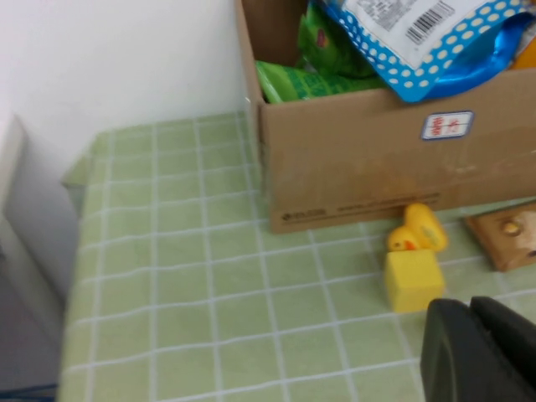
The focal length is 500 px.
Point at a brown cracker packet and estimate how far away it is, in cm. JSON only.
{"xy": [505, 232], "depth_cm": 45.6}
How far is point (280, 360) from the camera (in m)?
0.412
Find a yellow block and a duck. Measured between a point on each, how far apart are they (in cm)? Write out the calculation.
Yellow block: at (414, 276), depth ~ 41.5 cm
Duck: at (421, 232), depth ~ 44.8 cm
Offset in the image plane ~ 3.8 cm
Depth offset = 44.8 - 41.5 = 3.3 cm
Straight-line distance = sqrt(offset in the image plane**2 + depth offset**2) = sqrt(3.8**2 + 3.3**2) = 5.0 cm
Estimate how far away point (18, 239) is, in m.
0.722
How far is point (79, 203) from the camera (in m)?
0.752
